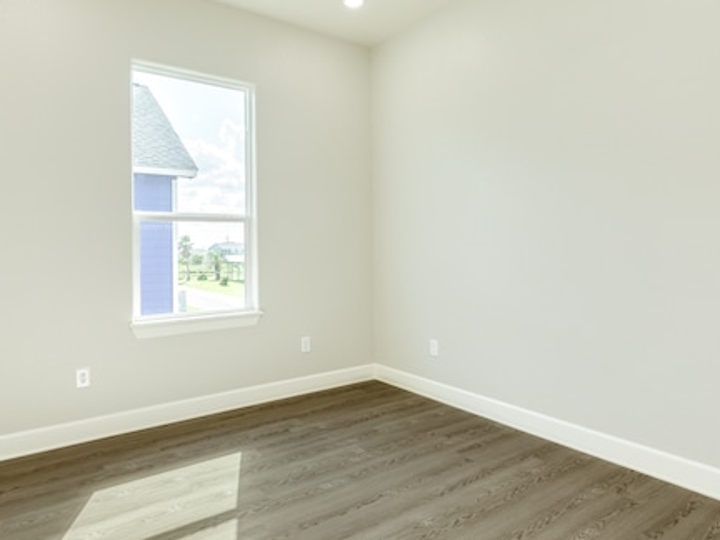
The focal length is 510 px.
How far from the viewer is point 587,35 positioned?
2.87 metres

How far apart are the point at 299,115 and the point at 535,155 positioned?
1.90 metres

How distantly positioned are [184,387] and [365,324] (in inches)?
64.8

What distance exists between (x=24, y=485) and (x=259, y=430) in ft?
4.23

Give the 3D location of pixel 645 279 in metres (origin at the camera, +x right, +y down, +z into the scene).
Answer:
(1.50, 0.04, 2.70)

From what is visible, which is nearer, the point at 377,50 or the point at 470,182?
the point at 470,182

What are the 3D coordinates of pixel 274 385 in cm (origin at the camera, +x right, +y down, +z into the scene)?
(-67, 89, 403)

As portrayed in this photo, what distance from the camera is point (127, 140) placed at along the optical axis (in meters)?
3.26

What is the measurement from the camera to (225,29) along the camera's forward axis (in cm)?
366

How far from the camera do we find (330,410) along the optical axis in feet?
12.4

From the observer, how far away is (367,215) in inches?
179

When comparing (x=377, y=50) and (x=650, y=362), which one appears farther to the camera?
(x=377, y=50)

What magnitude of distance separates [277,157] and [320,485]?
2419 mm

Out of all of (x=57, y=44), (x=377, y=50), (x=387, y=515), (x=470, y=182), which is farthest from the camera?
(x=377, y=50)

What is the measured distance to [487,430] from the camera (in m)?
3.38

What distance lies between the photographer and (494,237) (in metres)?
3.49

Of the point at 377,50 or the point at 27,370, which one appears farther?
the point at 377,50

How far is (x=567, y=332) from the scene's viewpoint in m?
3.09

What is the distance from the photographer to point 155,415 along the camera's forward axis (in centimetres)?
348

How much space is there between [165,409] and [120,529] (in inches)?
50.9

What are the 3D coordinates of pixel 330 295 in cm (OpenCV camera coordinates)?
(-25, 21, 435)

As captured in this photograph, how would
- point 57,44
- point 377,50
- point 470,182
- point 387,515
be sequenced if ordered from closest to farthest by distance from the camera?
point 387,515, point 57,44, point 470,182, point 377,50

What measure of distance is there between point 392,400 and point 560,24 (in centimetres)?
284
